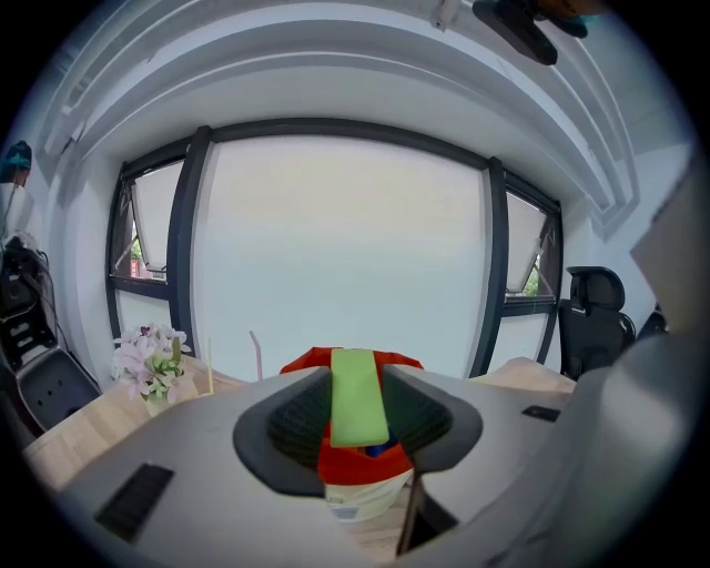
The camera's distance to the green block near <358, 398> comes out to 88 millimetres.
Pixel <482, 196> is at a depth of 780 millimetres.
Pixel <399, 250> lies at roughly 752 millimetres from the camera.
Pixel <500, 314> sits 744 millimetres from the camera.
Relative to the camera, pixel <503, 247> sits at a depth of 715 millimetres.
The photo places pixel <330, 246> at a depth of 720 millimetres.
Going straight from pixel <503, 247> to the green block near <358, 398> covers 1052 millimetres.
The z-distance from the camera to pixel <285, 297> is 717 millimetres.
